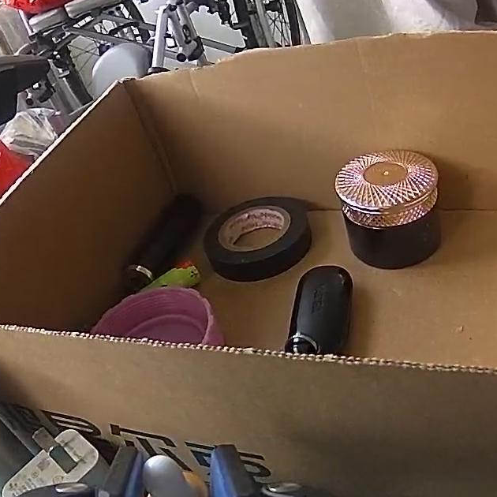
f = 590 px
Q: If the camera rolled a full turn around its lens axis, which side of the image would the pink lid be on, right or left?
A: left
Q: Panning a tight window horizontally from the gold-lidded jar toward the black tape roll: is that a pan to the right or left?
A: left
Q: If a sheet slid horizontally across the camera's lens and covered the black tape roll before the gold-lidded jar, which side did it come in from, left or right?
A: left
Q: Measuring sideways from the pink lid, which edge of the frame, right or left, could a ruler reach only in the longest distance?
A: right
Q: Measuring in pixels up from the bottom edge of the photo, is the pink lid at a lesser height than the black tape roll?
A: yes
